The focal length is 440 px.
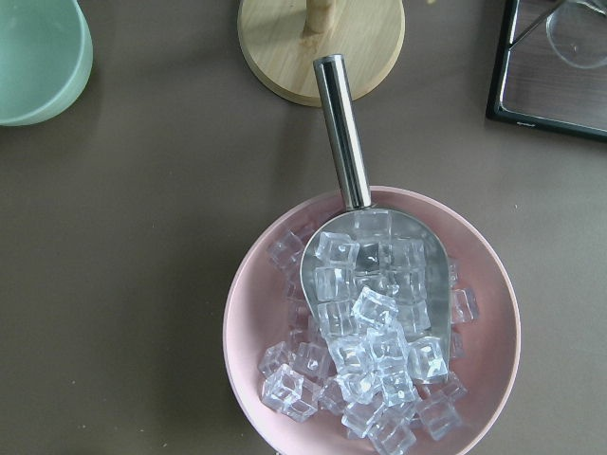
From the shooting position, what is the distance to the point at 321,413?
1.092 feet

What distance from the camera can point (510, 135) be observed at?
15.63 inches

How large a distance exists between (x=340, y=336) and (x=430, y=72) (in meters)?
0.254

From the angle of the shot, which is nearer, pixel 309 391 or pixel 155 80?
pixel 309 391

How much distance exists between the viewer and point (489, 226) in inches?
15.45

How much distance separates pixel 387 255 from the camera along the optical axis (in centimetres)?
30.1

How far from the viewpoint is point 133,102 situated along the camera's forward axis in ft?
1.308

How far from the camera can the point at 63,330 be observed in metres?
0.388

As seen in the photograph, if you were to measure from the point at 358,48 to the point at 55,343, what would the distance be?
1.228 feet

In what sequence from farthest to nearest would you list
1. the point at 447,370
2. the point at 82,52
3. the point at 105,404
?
the point at 105,404, the point at 82,52, the point at 447,370

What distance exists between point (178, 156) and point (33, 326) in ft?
0.649

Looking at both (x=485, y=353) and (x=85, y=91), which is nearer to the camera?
(x=485, y=353)

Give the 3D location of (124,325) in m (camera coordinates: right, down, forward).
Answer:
(-0.159, 0.088, 0.388)

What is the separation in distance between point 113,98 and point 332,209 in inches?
9.28

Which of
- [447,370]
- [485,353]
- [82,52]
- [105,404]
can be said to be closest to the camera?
[447,370]

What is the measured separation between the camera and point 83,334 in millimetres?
388

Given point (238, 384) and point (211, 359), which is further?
point (211, 359)

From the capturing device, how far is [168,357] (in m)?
0.387

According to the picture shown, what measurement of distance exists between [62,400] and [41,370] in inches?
1.28

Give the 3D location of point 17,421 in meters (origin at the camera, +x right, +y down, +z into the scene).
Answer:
(-0.253, 0.172, 0.383)

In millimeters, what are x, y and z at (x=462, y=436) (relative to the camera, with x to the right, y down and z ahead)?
(107, 143, 298)

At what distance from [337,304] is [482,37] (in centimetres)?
28.5

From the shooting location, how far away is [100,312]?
15.31 inches
